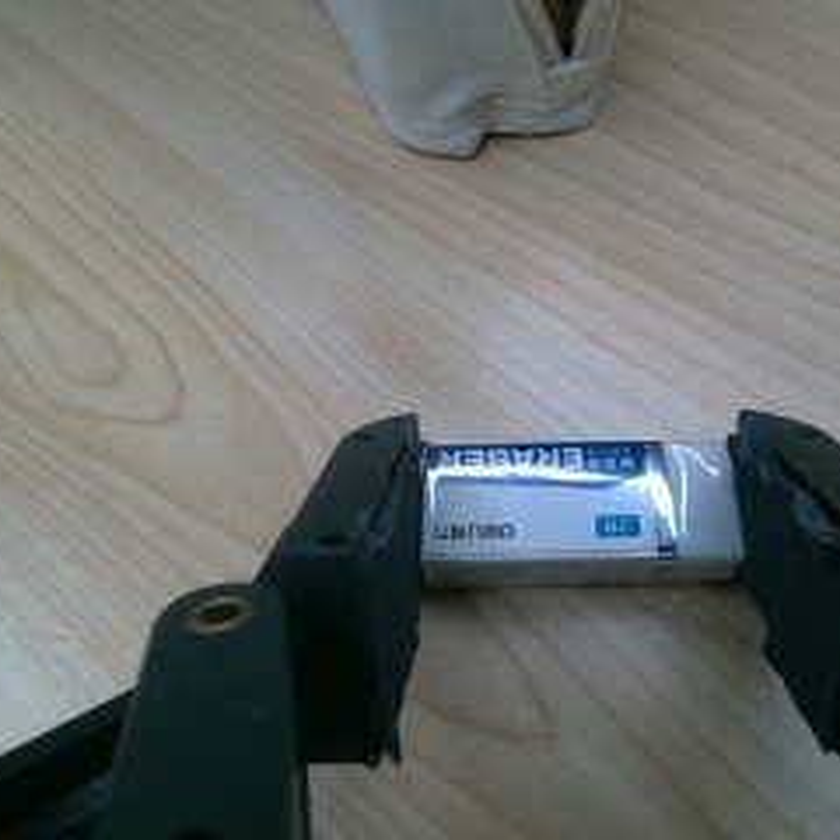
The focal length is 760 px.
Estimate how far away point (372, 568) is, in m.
0.065
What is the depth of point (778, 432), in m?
0.086
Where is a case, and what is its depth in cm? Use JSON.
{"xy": [477, 57], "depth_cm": 14.1}
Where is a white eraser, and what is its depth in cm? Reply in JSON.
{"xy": [547, 509], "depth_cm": 8.9}
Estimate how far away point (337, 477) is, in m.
0.078
